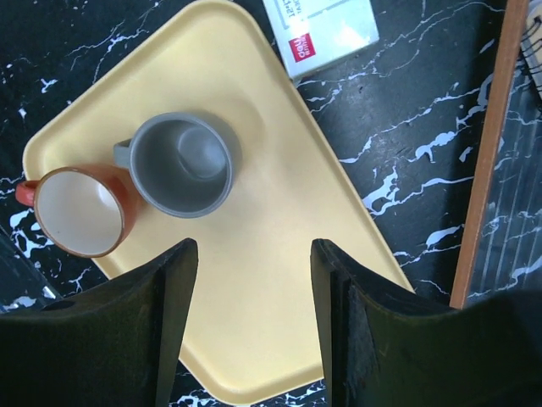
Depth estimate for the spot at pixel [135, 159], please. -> 21cm.
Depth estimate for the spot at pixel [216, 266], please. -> 29cm.
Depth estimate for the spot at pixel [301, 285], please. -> 28cm.
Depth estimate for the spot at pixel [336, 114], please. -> 23cm.
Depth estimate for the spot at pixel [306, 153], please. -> 24cm.
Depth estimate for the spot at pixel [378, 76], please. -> 22cm.
